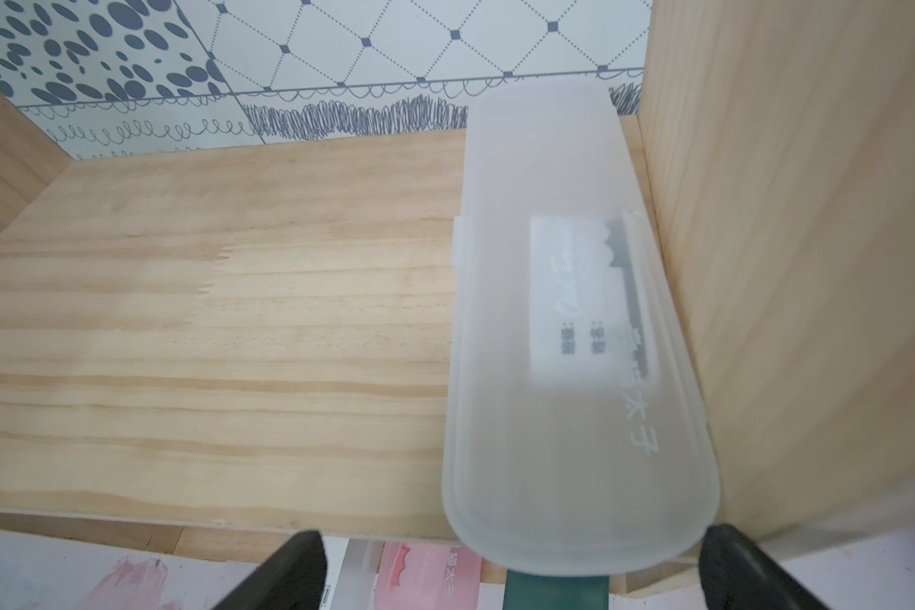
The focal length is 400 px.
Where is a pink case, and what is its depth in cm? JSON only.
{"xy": [428, 576], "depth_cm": 29.2}
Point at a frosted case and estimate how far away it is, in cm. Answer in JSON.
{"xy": [560, 300], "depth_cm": 14.2}
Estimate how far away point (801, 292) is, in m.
0.068
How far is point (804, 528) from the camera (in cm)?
7.2
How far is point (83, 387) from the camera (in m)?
0.167
